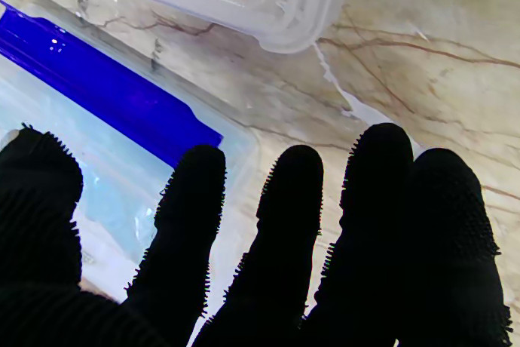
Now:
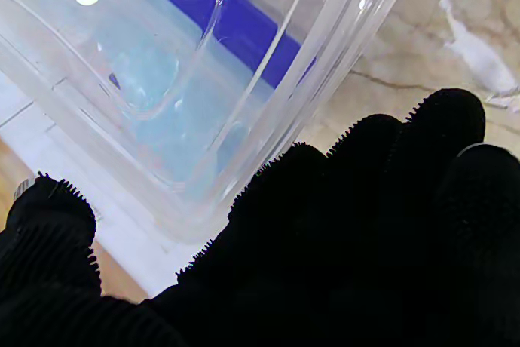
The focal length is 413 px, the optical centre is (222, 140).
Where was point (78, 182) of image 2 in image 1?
hidden
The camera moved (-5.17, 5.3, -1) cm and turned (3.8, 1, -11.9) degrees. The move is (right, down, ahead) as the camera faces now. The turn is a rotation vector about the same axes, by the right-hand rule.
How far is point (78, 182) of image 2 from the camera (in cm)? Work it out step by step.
Match in image 1: hidden, so can't triangulate
Estimated depth ≈ 55.7 cm
